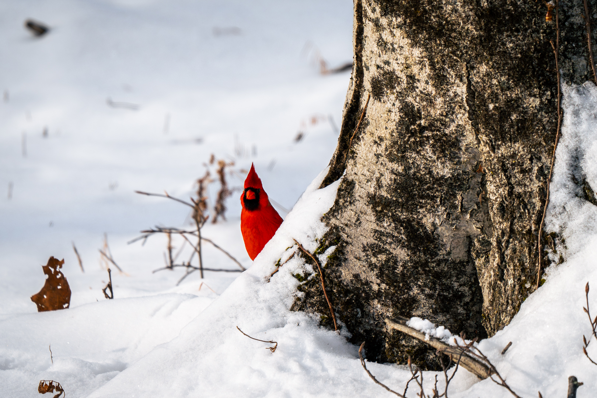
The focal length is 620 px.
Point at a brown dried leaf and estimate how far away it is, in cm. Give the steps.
Pixel: (52, 289)
Opposite edges: (50, 310), (57, 259)
Size in the image = √((57 - 50)² + (310 - 259)²) = 51 px
True size ≈ 6.5 cm
Distance from the camera = focal length · true size / size in the image = 620 · 6.5 / 51 = 79.0 cm
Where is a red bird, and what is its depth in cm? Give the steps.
Pixel: (257, 215)
Opposite edges: (251, 164), (258, 253)
Size in the image = √((258 - 251)² + (253 - 164)²) = 89 px
True size ≈ 11.5 cm
Distance from the camera = focal length · true size / size in the image = 620 · 11.5 / 89 = 80.1 cm
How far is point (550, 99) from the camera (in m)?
0.475
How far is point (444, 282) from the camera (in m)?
0.539
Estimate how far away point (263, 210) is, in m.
0.798
